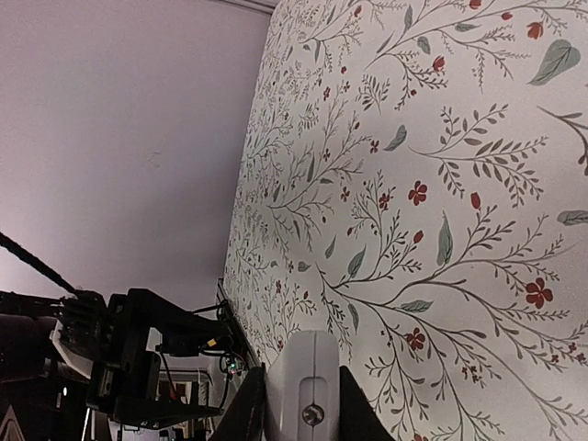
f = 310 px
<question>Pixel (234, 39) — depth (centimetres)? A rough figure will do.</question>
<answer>Roughly 70 cm</answer>
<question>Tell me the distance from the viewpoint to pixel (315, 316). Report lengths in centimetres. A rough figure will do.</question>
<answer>Roughly 31 cm</answer>
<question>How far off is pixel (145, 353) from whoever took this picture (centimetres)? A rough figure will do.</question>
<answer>Roughly 24 cm</answer>
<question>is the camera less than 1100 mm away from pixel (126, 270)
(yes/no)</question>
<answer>Yes</answer>
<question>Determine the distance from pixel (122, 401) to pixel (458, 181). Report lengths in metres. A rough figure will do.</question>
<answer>Roughly 0.27 m</answer>
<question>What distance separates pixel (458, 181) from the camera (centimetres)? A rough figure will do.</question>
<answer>Roughly 17 cm</answer>
